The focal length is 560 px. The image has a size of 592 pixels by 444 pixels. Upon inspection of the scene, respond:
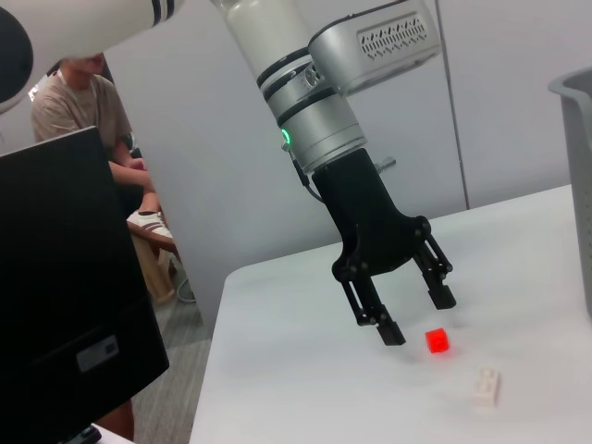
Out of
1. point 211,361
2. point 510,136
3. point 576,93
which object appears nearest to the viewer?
point 576,93

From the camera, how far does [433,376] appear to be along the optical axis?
44.2 centimetres

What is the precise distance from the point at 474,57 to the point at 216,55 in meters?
0.315

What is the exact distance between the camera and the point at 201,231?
78.0cm

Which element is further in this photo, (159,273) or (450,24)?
(159,273)

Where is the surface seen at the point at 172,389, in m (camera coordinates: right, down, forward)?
(-0.430, 0.549, 1.881)

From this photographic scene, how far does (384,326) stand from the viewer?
0.431 meters

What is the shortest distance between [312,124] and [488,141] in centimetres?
39.2

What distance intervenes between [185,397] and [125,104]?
1318mm

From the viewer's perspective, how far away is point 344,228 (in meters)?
0.419

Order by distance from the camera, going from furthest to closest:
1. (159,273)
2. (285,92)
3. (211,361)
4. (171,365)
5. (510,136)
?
(159,273)
(171,365)
(510,136)
(211,361)
(285,92)

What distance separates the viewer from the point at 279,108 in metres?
0.427

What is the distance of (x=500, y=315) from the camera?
0.490 m

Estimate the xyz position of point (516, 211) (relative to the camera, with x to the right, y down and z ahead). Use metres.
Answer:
(0.255, -0.017, 0.668)

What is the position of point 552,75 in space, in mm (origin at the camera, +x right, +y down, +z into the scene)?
(307, -184, 693)

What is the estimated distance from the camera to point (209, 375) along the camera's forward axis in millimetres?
529

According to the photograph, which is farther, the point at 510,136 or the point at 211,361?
the point at 510,136

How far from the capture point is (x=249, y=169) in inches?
29.20

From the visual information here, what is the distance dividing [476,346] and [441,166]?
0.334 m

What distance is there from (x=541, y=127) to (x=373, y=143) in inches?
8.36

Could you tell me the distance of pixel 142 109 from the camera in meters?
0.718

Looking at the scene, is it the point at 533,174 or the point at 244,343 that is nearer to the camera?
the point at 244,343

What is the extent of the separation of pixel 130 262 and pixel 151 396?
52.58 inches
